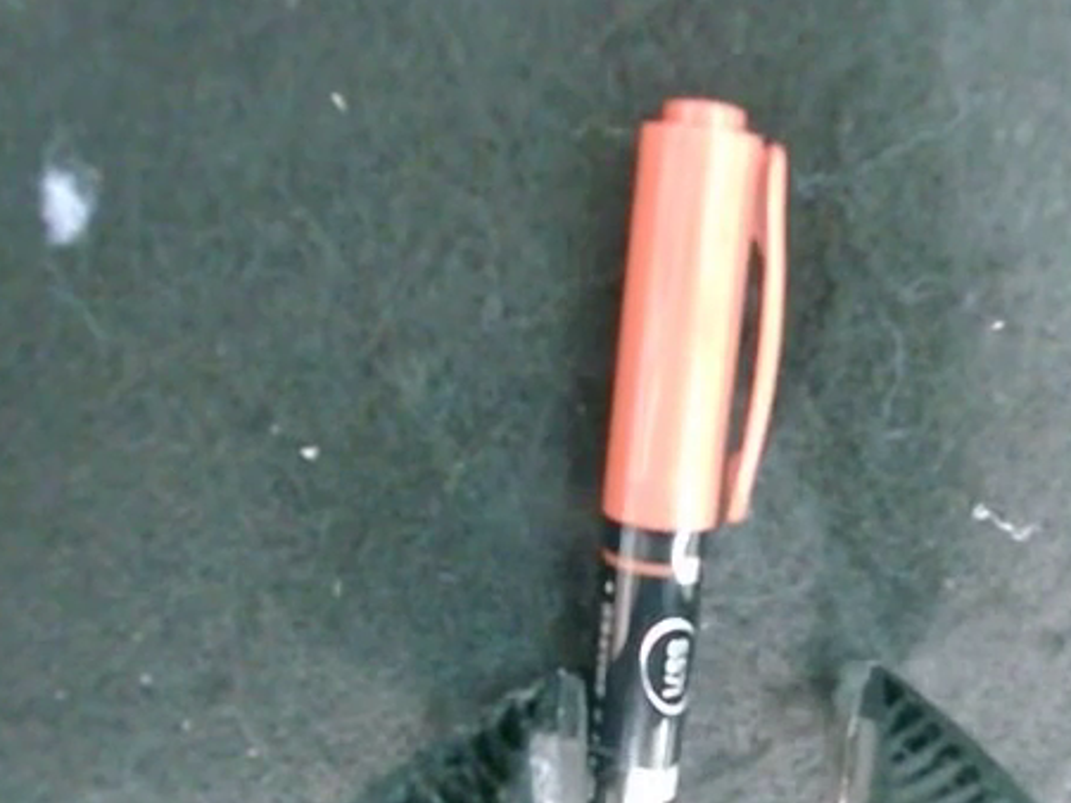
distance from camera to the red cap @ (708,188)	106 millimeters
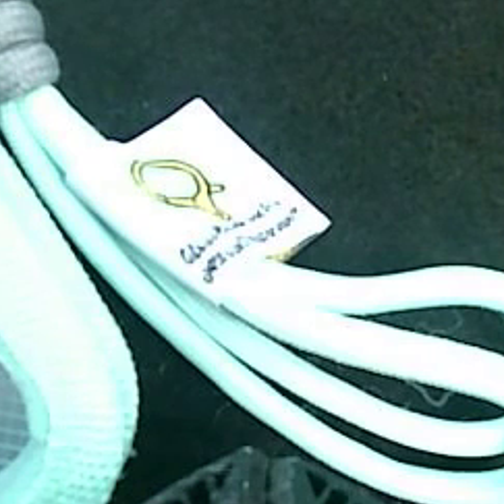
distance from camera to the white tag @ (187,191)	138 millimeters
